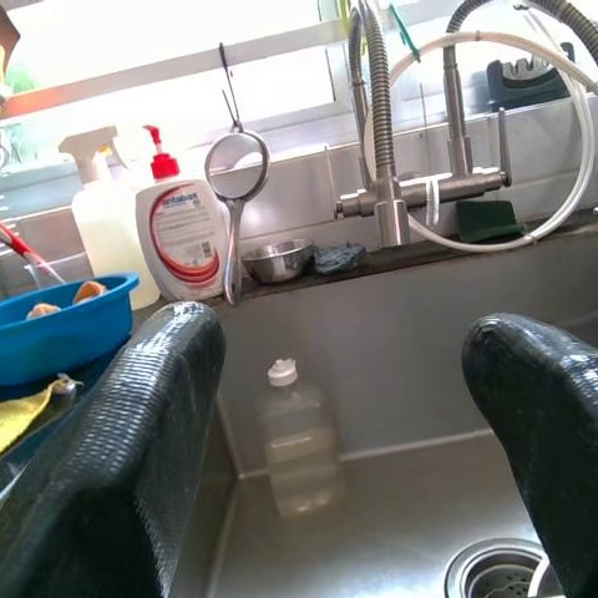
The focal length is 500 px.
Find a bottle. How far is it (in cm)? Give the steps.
Position in the image: (302, 447)
Opposite edges: (264, 442), (336, 431)
Size in pixels = √((336 - 264)² + (442 - 431)²) = 73 px
Real size ≈ 7.7 cm
Depth = focal length · real size / size in pixels = 500 · 7.7 / 73 = 52.7 cm
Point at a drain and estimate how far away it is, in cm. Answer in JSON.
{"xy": [495, 567], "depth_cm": 42.5}
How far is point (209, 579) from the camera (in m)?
0.457
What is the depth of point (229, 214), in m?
0.558
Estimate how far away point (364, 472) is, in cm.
57.2
